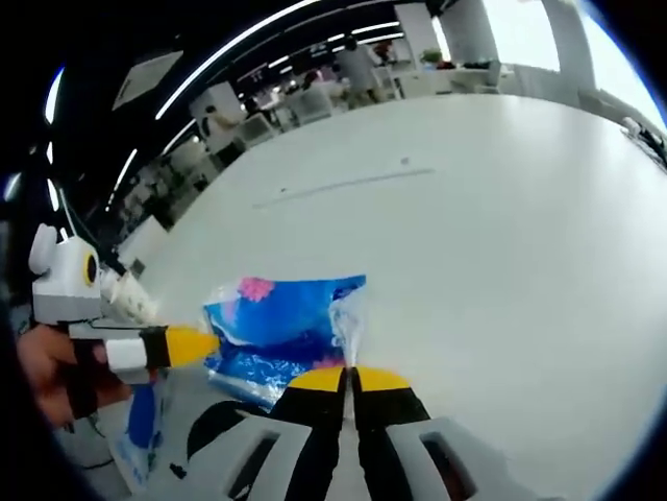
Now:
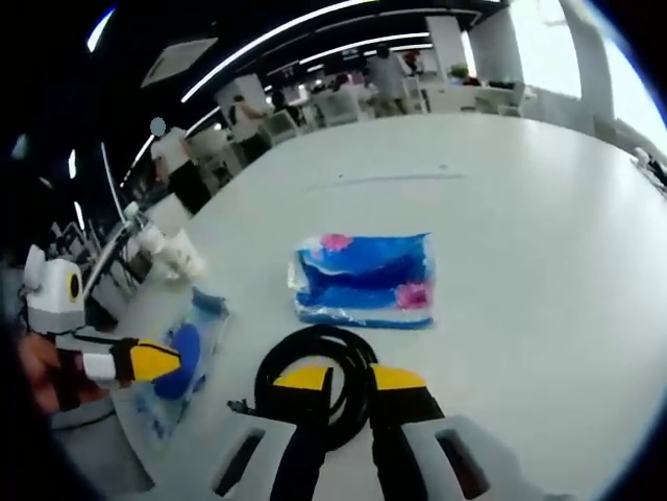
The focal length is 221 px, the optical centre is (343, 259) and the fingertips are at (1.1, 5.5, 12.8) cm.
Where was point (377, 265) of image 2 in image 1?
[297, 325]
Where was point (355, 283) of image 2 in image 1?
[264, 353]
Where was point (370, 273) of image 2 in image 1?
[283, 342]
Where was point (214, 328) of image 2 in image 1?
[160, 386]
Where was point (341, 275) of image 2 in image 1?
[246, 346]
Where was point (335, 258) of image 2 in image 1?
[246, 318]
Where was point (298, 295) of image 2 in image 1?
[207, 360]
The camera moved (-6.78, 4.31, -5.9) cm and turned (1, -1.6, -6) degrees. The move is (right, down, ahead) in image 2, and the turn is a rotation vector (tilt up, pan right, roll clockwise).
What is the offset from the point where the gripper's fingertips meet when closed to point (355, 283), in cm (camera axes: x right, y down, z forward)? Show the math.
Same point in image 1: (264, 353)
Lens distortion: too large to triangulate
Depth by eye ≈ 20.3 cm
Right of the camera = (x − centre x) × depth / focal length = (355 − 343) × 20.3 / 221 = 1.1 cm
Down from the camera = (y − centre y) × depth / focal length = (283 − 259) × 20.3 / 221 = 2.2 cm
From the fingertips = (right, down, depth) − fingertips = (1.1, 2.2, 20.3) − (1.1, 5.5, 12.8) = (0.0, -3.3, 7.5) cm
Between the fingers? no
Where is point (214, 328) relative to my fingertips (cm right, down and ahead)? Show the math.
Same point in image 1: (160, 386)
Lens distortion: too large to triangulate
Depth by eye ≈ 21.5 cm
Right of the camera ≈ -15.0 cm
Down from the camera ≈ 7.9 cm
From the fingertips = (right, down, depth) − fingertips = (-15.0, 7.9, 21.5) − (1.1, 5.5, 12.8) = (-16.1, 2.4, 8.7) cm
Between the fingers? no
